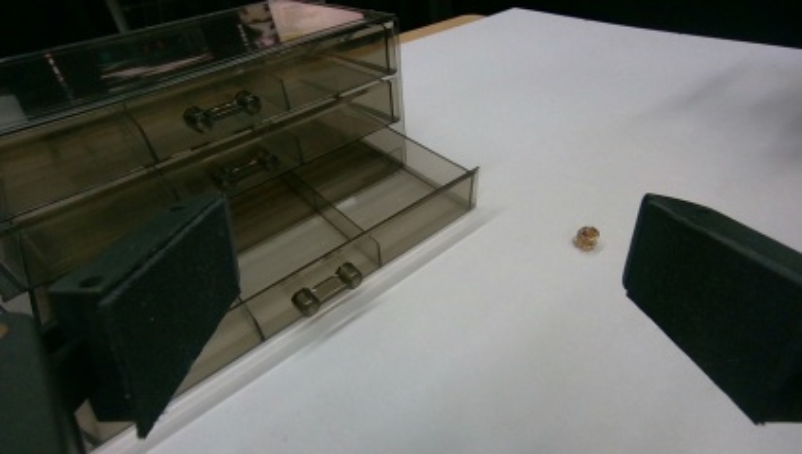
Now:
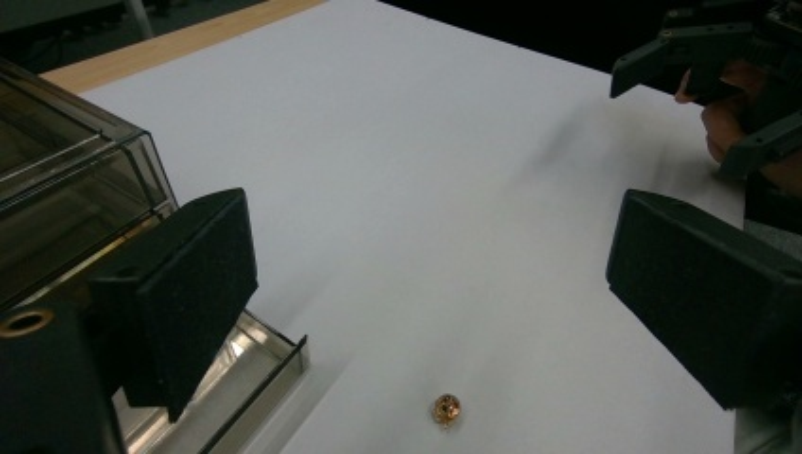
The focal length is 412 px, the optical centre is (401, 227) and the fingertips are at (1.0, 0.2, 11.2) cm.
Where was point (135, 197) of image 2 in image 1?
[371, 71]
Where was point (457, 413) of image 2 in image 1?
[596, 240]
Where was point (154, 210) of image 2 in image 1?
[381, 79]
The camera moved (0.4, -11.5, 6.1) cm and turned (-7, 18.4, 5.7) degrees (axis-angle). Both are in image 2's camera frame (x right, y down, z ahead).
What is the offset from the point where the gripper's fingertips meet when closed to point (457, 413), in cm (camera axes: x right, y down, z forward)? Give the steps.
In image 1: (596, 240)
Lens distortion: small
With the camera's turn undone = (596, 240) rotated by (7, -18.4, -5.7) degrees = (450, 179)
Shift in y = 179 - 413 = -234 px
Pixels from centre = 179 - 227 = -48 px
Depth = (focal length * move down - pixels from centre * move ahead) / shift = (412 * (-11.5) - (-48) * 6.1) / (-234) = (-4738 - (-292.8)) / (-234) = -4445.2 / (-234) = 19.0 cm
Right of the camera = (x - centre x) * depth / focal length = (457 - 401) * 19.0 / 412 = 2.6 cm
Down from the camera = (y - centre y) * depth / focal length = (413 - 227) * 19.0 / 412 = 8.6 cm
Offset = (right, down, depth) - fingertips = (2.6, 8.6, 19.0) - (1.0, 0.2, 11.2) = (1.6, 8.4, 7.8) cm
Would the fingertips close on that exact spot? no
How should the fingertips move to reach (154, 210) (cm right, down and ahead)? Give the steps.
In image 1: (381, 79)
Lens distortion: small
With the camera's turn undone = (381, 79) rotated by (7, -18.4, -5.7) degrees = (216, 14)
Shift in y = 14 - 210 = -196 px
Pixels from centre = 14 - 227 = -213 px
Depth = (focal length * move down - pixels from centre * move ahead) / shift = (412 * (-11.5) - (-213) * 6.1) / (-196) = (-4738 - (-1299.3)) / (-196) = -3438.7 / (-196) = 17.5 cm
Right of the camera = (x - centre x) * depth / focal length = (154 - 401) * 17.5 / 412 = -10.5 cm
Down from the camera = (y - centre y) * depth / focal length = (210 - 227) * 17.5 / 412 = -0.7 cm
Offset = (right, down, depth) - fingertips = (-10.5, -0.7, 17.5) - (1.0, 0.2, 11.2) = (-11.5, -0.9, 6.3) cm
Would the fingertips close on that exact spot? no
